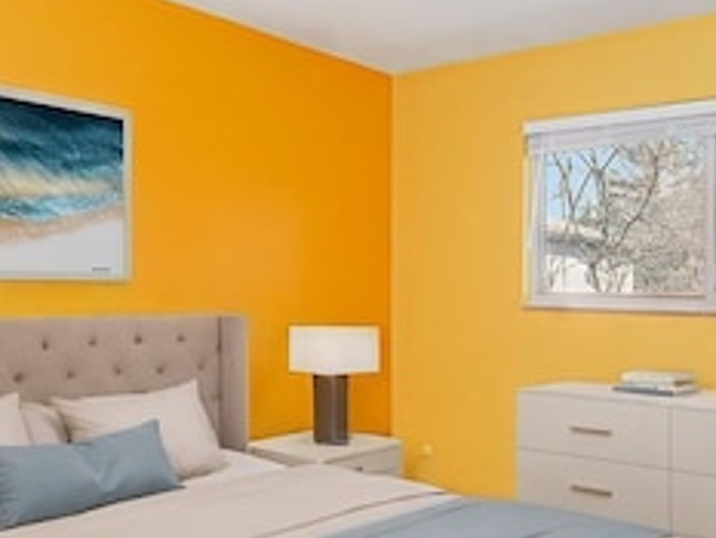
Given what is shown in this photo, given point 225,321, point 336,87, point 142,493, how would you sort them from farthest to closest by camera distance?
point 336,87 > point 225,321 > point 142,493

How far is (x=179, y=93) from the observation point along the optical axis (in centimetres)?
407

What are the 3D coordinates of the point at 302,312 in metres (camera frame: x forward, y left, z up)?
(4.65, 0.27, -0.23)

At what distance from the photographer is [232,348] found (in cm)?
404

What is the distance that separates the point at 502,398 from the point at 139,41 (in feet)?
8.18

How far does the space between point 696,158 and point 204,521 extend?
109 inches

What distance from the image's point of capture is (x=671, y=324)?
4068 millimetres

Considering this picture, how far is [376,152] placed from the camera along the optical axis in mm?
5119

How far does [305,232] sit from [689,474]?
7.35 feet

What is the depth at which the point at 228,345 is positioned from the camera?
405cm

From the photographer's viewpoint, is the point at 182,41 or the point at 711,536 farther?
the point at 182,41

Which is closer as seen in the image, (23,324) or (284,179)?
(23,324)

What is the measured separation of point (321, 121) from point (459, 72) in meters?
0.83

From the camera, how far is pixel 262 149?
4439 mm

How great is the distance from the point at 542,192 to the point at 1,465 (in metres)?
2.94

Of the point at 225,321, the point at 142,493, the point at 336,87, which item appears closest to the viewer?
the point at 142,493

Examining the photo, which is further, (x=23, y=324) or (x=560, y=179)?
(x=560, y=179)

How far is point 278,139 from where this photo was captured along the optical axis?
452 cm

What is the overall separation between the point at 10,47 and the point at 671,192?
2910mm

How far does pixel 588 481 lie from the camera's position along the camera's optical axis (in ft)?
12.3

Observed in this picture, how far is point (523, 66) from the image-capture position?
466 centimetres

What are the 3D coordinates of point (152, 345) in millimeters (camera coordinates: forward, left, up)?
(3791, 851, -328)

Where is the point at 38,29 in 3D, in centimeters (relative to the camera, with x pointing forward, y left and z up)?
(359, 123, 92)
